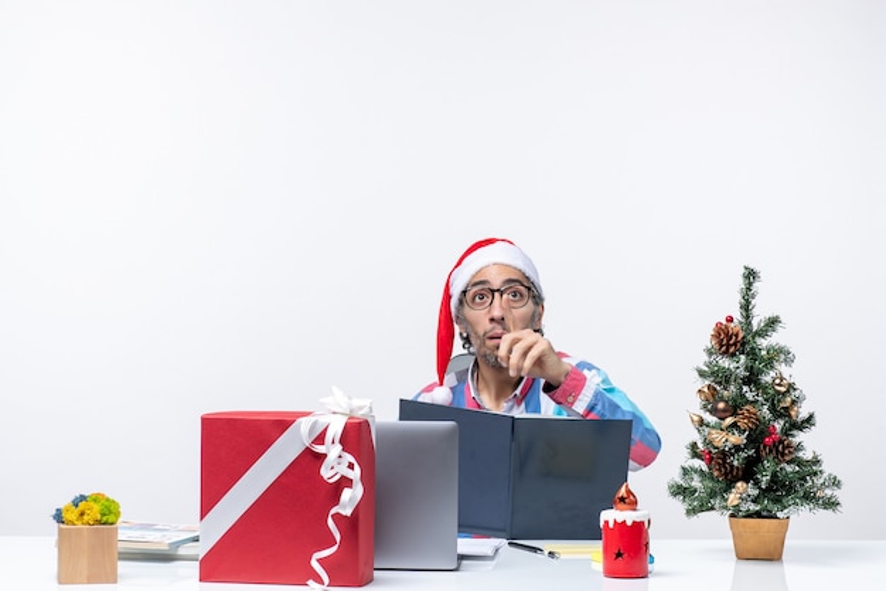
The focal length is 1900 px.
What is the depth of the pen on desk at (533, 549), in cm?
316.8
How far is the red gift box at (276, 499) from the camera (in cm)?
279.9
